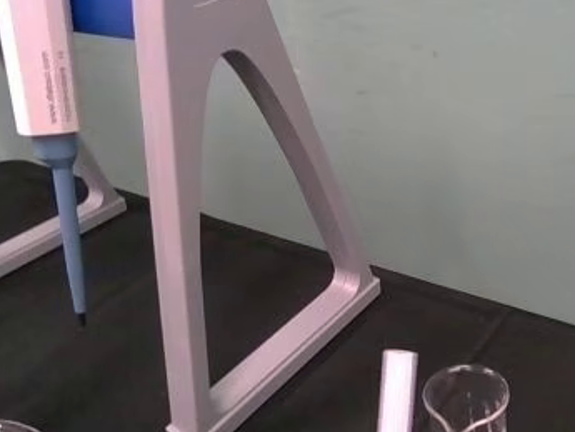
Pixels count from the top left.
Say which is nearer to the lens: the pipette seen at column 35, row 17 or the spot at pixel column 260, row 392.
pipette seen at column 35, row 17
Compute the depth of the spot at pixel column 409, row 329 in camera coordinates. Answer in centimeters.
40.8
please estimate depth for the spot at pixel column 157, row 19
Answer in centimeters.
27.8
